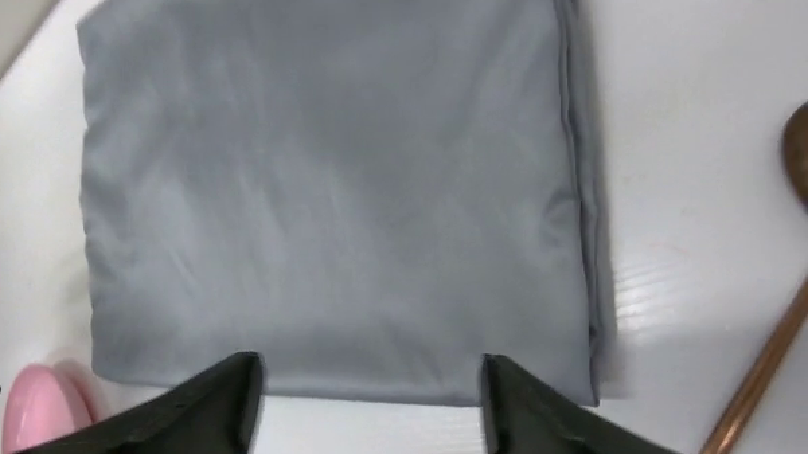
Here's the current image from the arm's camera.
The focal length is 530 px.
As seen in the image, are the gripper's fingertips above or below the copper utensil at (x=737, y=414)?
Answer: Above.
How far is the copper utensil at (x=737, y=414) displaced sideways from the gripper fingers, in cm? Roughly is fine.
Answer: Right: 14 centimeters.
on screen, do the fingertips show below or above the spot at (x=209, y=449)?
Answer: Above.
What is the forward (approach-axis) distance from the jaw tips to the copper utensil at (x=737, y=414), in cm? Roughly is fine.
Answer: 2 centimeters.
